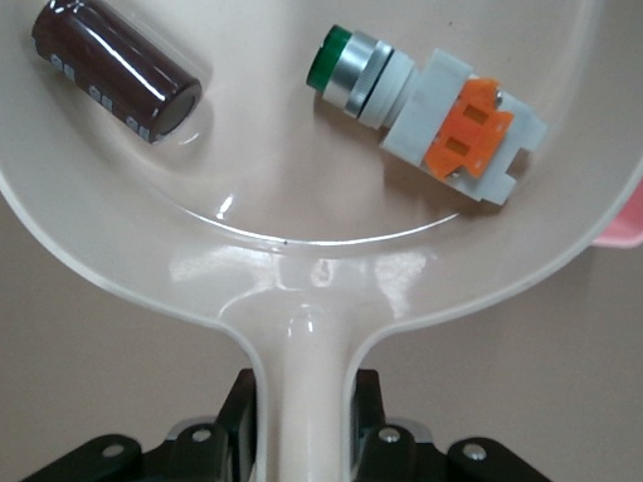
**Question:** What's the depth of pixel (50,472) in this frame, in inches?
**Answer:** Roughly 4.1 in.

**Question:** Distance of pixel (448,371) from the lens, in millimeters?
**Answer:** Roughly 418 mm.

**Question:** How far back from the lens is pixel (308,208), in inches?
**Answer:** Roughly 7.2 in.

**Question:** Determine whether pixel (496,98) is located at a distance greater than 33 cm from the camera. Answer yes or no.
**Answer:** No.

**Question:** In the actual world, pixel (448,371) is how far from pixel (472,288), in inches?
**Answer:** Roughly 11.4 in.

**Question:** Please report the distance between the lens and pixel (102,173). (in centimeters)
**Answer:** Roughly 17.2 cm.

